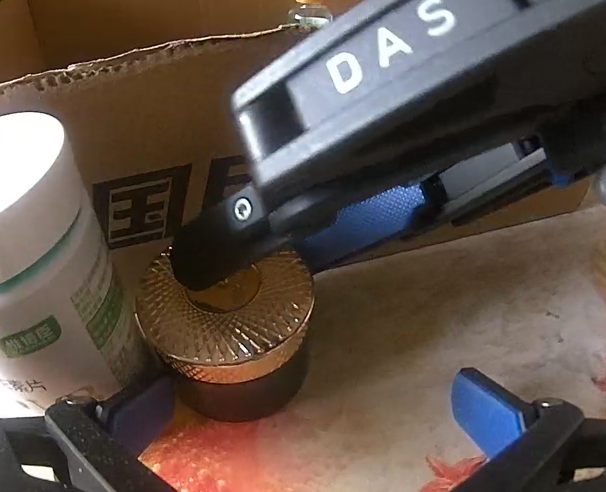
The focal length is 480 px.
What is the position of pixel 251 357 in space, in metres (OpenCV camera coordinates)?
(-0.015, 0.033, 0.137)

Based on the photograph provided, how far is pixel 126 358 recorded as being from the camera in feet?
0.45

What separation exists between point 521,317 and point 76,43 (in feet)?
1.10

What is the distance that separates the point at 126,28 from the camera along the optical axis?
0.31 metres

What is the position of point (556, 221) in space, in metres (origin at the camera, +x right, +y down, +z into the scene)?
(0.147, -0.015, 0.251)

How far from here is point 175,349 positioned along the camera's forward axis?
0.449ft

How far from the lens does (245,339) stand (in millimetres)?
140

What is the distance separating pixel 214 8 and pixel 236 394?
0.28 meters

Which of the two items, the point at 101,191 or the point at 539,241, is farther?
the point at 539,241

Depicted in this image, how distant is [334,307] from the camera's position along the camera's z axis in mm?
206

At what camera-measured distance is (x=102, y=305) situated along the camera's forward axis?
0.394ft

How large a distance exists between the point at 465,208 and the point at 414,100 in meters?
0.09

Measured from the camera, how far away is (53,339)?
0.11 m

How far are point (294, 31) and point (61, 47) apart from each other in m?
0.25

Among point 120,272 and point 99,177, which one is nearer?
point 99,177

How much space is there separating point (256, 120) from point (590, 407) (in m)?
0.18

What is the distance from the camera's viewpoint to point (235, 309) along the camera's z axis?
0.483ft

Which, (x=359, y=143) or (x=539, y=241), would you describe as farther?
(x=539, y=241)

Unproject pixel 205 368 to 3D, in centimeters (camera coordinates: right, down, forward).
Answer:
(-2.9, 3.6, 13.6)

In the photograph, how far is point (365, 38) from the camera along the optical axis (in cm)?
6.4

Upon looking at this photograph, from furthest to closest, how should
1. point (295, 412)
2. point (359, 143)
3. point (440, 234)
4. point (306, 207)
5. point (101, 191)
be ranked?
point (440, 234)
point (295, 412)
point (101, 191)
point (306, 207)
point (359, 143)

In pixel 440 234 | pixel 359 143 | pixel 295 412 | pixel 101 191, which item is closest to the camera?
pixel 359 143

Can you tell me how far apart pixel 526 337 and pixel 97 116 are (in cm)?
19.1
